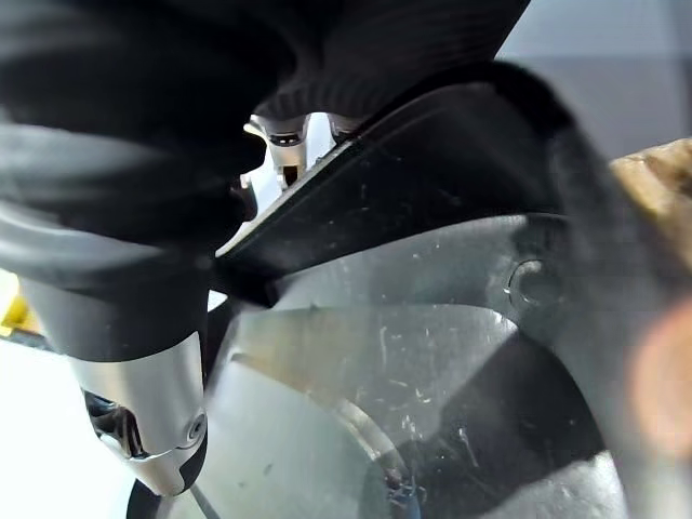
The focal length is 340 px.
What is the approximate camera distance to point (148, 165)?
49 mm

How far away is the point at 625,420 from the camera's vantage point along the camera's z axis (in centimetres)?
7.7

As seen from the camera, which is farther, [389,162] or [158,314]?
[389,162]

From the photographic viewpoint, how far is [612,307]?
0.272 feet

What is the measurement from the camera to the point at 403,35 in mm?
66

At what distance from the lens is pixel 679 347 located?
71 mm

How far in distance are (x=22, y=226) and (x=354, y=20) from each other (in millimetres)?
63

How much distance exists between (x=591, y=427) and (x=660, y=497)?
28 mm

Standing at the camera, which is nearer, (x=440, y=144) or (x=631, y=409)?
(x=631, y=409)

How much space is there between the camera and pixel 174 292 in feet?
0.211

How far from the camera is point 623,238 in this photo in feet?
0.263

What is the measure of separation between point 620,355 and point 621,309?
0.011 metres

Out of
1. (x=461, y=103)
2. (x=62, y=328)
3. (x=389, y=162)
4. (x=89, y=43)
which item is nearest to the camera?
(x=89, y=43)

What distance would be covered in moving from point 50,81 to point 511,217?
0.122m

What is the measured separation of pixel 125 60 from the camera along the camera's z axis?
42 millimetres

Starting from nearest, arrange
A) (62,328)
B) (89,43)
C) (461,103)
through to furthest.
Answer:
(89,43), (62,328), (461,103)

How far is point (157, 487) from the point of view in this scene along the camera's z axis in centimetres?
9.1

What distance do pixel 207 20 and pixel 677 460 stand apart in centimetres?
11.3

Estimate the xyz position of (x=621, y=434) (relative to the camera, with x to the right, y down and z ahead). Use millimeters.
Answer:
(66, 36, 77)

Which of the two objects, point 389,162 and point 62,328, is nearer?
point 62,328

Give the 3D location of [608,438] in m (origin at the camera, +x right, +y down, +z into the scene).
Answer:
(0.067, 0.039, 0.082)

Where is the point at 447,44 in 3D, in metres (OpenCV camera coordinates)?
(0.024, -0.047, 0.070)
